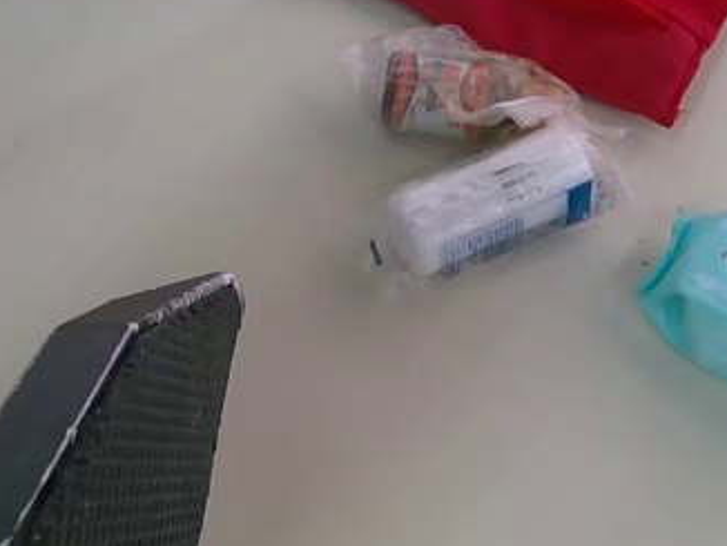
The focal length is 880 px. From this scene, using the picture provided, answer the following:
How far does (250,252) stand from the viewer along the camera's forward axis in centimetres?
29.1

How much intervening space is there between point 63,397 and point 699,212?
267 mm

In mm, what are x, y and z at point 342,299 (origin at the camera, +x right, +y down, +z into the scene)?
(-6, 8, 282)

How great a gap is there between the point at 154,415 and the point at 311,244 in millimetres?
215

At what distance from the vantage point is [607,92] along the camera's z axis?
0.317 metres

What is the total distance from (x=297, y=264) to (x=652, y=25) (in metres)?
0.167

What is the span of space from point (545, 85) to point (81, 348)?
26.1cm

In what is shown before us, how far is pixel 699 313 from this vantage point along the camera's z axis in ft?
0.829

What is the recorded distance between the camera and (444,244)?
278 millimetres

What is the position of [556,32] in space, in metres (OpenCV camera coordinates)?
(0.075, -0.093, 0.327)

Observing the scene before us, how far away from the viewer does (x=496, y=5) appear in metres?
0.335

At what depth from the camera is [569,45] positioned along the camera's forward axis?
0.325 meters

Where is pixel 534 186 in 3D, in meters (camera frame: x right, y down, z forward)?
(0.056, -0.029, 0.280)

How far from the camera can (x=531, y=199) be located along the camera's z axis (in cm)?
28.1

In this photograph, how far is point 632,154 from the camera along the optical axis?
30.9cm

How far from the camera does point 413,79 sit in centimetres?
30.3
